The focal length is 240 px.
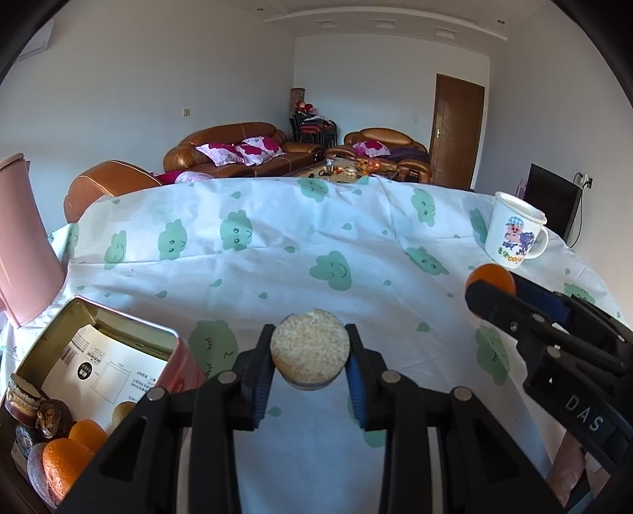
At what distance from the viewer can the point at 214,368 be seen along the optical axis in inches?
6.25

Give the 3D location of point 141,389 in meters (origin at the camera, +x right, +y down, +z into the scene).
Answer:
(-0.125, 0.088, 0.132)

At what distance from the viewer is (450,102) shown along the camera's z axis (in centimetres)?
282.9

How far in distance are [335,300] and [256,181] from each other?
210 mm

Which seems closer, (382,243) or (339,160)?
(382,243)

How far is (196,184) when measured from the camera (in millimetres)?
317

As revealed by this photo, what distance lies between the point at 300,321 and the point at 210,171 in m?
2.15

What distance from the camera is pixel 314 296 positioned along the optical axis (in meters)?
0.23

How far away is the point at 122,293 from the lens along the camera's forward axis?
206 mm

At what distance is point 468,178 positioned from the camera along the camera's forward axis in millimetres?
3419

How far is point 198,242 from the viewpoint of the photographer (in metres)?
0.29

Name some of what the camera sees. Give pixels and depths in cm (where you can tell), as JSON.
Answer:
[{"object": "open tin box", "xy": [99, 348]}, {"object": "round crumb-topped cake", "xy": [309, 347], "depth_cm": 9.5}]

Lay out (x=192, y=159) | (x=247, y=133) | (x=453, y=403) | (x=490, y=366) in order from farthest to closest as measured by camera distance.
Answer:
(x=247, y=133) → (x=192, y=159) → (x=490, y=366) → (x=453, y=403)

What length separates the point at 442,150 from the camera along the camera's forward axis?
336.7cm

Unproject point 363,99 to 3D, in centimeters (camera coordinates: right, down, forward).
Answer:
(93.1, -296.7, 336.5)

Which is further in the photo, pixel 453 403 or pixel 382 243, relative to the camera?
pixel 382 243

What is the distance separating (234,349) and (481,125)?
4.73 m

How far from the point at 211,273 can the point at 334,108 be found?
4499 mm
